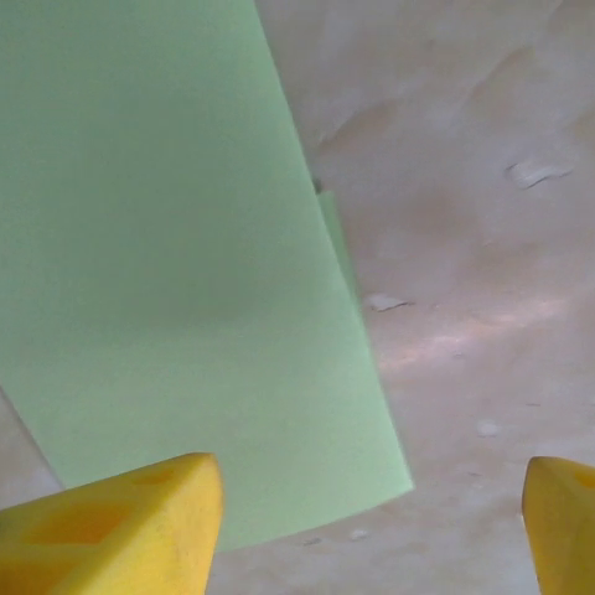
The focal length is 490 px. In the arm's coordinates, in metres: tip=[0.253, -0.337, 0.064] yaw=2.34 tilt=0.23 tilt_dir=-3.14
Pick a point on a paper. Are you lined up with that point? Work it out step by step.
Paper: pixel (169, 312)
Where the gripper would land: (344, 371)
Gap right in the picture ≈ -0.048 m
Gap up in the picture ≈ 0.020 m
Picture right, in the arm's axes = (cos(yaw), sin(yaw)) = (cos(2.34), sin(2.34)) = (-0.696, 0.718)
Picture up, in the arm's axes = (-sin(yaw), cos(yaw)) = (-0.718, -0.696)
Move = gap right × picture right + gap up × picture up = -0.048 × (-0.696, 0.718) + 0.020 × (-0.718, -0.696) = (0.019, -0.048) m
Goal = tip + move = (0.253, -0.337) + (0.019, -0.048) = (0.272, -0.385) m
Length of the move = √(0.019² + (-0.048)²) = 0.052 m
Lined up (within 0.02 m)? 0.052 ≥ 0.02, so no
